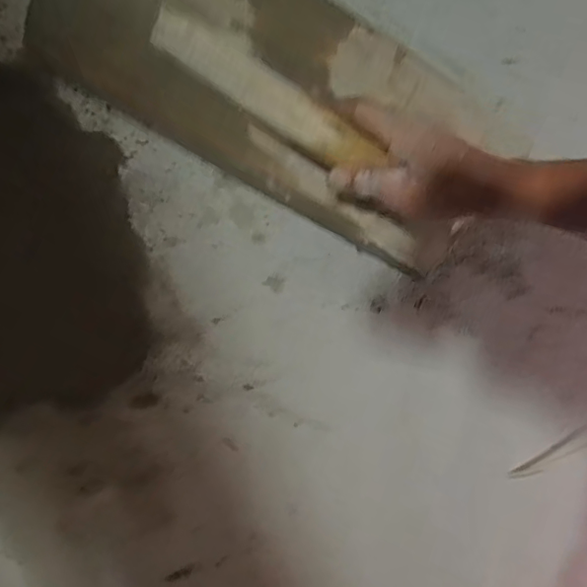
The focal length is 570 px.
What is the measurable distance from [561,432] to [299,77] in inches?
23.60

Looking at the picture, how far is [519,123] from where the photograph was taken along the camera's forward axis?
0.508 meters

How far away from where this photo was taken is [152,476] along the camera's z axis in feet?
2.101

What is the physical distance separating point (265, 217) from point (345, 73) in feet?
0.458

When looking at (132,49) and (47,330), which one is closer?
(132,49)

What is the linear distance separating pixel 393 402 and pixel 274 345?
17.9 cm

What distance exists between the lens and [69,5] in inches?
15.61

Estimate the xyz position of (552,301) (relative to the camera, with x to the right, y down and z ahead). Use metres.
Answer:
(0.301, 0.009, 0.649)

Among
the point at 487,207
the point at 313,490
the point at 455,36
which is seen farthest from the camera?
the point at 313,490

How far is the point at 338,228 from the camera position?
527mm

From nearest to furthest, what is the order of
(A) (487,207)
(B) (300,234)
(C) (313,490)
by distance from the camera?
(A) (487,207), (B) (300,234), (C) (313,490)

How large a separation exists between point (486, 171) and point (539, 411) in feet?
1.477

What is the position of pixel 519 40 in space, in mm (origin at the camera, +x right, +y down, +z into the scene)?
(193, -215, 481)

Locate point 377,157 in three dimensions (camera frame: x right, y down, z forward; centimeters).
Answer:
(6.2, -10.0, 42.1)

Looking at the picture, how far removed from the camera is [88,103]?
43.5 centimetres

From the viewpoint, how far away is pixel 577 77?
19.75 inches

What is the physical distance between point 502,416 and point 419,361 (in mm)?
177

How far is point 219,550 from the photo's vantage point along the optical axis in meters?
0.729

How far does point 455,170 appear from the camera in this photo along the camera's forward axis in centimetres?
40.1

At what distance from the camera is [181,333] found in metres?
0.557

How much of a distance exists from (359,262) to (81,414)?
31.1 centimetres

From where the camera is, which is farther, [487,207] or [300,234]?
[300,234]

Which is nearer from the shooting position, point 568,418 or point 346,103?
point 346,103
